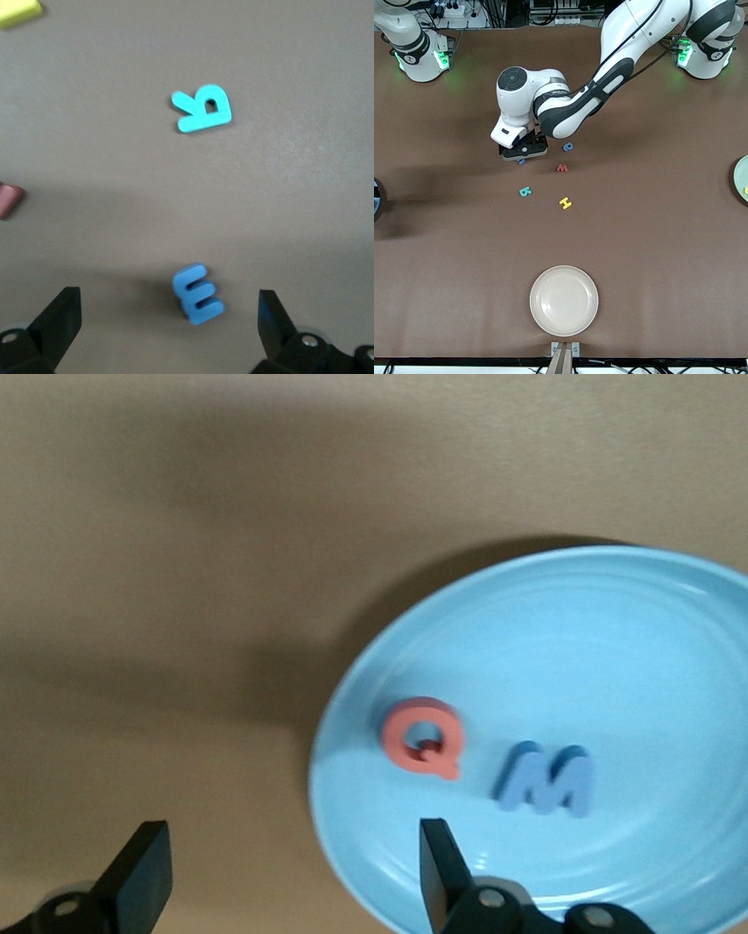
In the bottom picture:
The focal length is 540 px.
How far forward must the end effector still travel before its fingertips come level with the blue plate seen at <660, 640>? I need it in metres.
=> 0.040
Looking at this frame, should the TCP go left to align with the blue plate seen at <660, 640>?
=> No.
